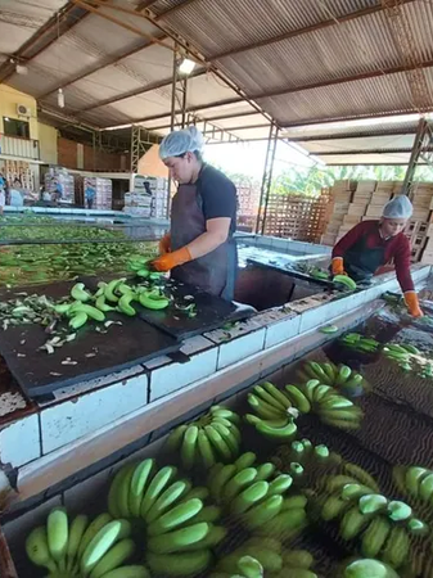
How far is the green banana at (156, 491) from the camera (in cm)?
135.0
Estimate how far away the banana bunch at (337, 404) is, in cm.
197.8
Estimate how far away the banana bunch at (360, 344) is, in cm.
302.3
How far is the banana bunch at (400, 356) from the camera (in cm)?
287.9
